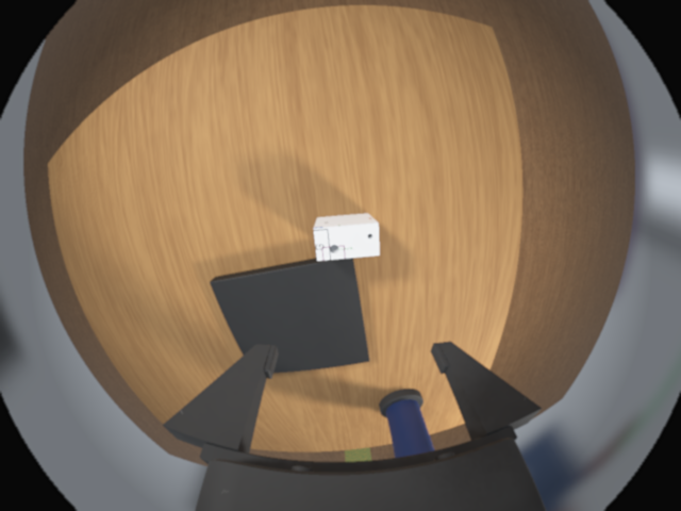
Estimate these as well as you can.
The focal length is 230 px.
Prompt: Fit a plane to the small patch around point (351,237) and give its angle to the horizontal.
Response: About 0 degrees

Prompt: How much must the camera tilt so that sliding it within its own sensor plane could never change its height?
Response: About 19 degrees

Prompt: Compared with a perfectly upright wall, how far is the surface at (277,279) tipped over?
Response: About 90 degrees

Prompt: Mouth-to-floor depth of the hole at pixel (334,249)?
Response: About 1 centimeter

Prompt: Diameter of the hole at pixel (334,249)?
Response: About 1 centimeter

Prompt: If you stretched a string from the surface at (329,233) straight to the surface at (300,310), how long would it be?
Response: About 12 centimeters

